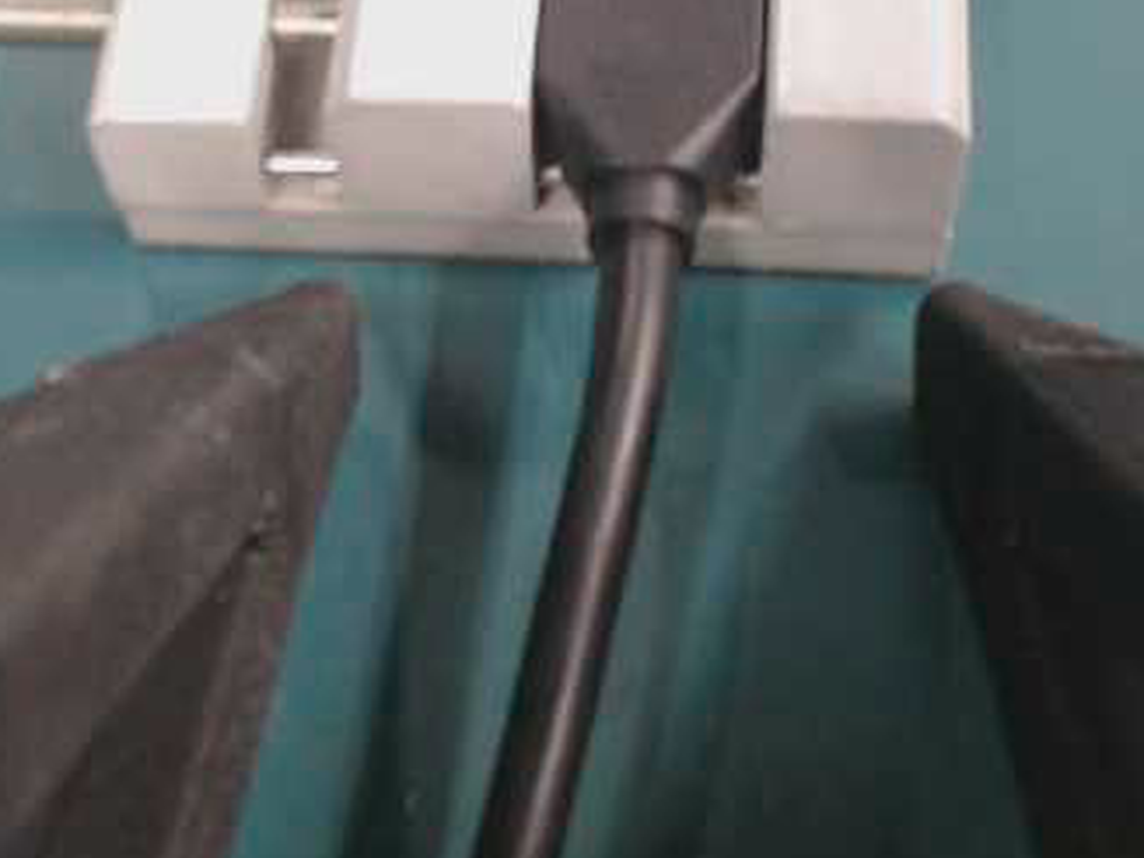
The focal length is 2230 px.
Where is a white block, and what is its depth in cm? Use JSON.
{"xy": [180, 106], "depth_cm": 14.7}
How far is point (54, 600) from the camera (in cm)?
8.6
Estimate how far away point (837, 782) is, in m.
0.14
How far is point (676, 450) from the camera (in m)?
0.15
